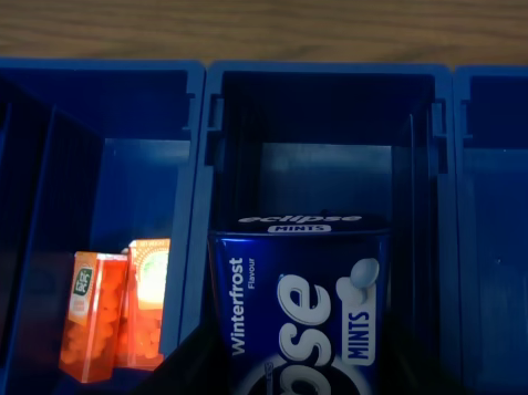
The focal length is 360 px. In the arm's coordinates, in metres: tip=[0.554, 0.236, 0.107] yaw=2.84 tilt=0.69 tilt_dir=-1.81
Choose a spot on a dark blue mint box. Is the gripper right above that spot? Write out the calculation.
Dark blue mint box: at (297, 318)
Spot straight below the gripper: (312, 310)
Gap right in the image ≈ -0.003 m
Gap up in the image ≈ 0.001 m
Image right, in the arm's axes = (cos(yaw), sin(yaw)) = (cos(2.84), sin(2.84)) = (-0.955, 0.297)
Image up, in the arm's axes = (-sin(yaw), cos(yaw)) = (-0.297, -0.955)
Move = gap right * image right + gap up * image up = -0.003 * (-0.955, 0.297) + 0.001 * (-0.297, -0.955) = (0.003, -0.002) m
Target = tip + move = (0.554, 0.236) + (0.003, -0.002) = (0.557, 0.234) m
Length of the move = sqrt(0.003^2 + (-0.002)^2) = 0.004 m
Lined up (within 0.02 m)? 0.004 < 0.02, so yes
